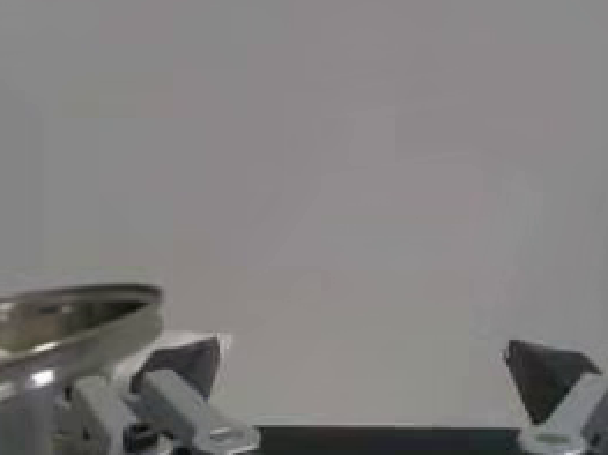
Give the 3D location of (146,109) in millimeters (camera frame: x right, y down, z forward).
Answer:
(-150, -114, 735)

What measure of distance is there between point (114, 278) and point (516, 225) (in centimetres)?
38.7

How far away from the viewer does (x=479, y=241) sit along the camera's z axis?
0.697 meters

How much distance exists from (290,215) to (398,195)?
104mm

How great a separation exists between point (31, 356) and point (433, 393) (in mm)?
449

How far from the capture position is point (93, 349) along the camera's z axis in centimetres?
37.4

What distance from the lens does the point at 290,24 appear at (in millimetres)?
703

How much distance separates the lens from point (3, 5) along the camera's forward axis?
741 millimetres

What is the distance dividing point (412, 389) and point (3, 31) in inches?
20.54

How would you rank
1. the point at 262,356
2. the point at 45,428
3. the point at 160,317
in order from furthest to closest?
1. the point at 262,356
2. the point at 160,317
3. the point at 45,428

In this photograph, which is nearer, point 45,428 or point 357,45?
point 45,428

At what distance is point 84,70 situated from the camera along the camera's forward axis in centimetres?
73.8

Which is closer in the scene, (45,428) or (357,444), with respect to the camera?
(357,444)

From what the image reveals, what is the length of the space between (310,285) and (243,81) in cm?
20.1

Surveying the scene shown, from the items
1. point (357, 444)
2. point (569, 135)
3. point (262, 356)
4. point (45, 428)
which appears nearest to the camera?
point (357, 444)

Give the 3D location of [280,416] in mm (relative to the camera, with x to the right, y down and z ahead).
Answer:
(-21, 179, 743)

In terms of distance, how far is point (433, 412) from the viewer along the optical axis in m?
0.718

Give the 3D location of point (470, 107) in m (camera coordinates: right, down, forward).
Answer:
(0.151, -0.109, 0.685)

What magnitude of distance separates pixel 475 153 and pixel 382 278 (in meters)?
0.143

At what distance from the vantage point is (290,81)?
71.0 cm

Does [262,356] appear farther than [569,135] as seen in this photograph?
Yes

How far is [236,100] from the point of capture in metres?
0.720

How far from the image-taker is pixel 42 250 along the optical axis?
0.766 meters
